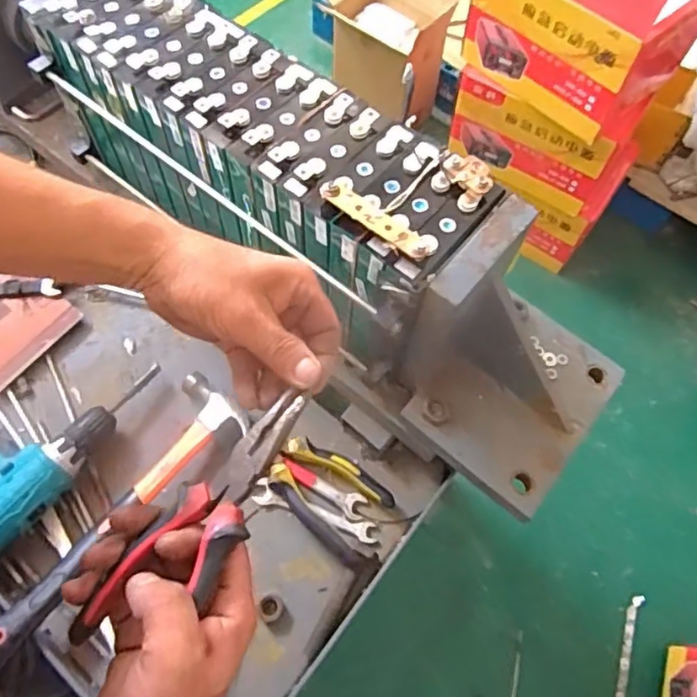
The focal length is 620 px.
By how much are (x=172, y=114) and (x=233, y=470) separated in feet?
1.19

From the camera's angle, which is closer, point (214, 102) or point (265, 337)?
point (265, 337)

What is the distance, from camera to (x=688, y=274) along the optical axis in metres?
1.62

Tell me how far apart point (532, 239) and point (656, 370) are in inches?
17.29

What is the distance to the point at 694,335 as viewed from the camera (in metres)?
1.55

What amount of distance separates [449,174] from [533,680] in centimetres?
110.5

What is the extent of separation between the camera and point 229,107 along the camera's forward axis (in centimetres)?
56.1

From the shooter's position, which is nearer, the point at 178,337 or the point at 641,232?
the point at 178,337

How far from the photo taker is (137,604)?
0.35 m

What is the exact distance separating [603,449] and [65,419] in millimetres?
1178

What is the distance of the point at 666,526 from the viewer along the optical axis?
138.1 centimetres

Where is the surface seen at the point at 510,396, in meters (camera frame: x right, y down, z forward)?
(0.168, 0.048, 0.650)

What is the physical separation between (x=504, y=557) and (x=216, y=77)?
1153 mm

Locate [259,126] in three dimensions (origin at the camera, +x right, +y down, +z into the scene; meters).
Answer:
(-0.081, -0.203, 0.551)

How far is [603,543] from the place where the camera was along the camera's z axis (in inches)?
53.74

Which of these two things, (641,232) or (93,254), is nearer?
(93,254)

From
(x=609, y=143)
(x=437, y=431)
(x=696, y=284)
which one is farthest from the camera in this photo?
(x=696, y=284)

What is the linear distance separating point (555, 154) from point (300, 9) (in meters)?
1.08

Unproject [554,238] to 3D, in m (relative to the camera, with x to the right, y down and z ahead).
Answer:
(0.519, -0.279, 1.540)

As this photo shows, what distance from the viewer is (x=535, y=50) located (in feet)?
3.76

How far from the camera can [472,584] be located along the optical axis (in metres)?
1.35

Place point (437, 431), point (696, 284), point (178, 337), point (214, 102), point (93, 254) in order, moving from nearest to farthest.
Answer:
1. point (93, 254)
2. point (214, 102)
3. point (437, 431)
4. point (178, 337)
5. point (696, 284)

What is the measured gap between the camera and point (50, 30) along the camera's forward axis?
23.95 inches
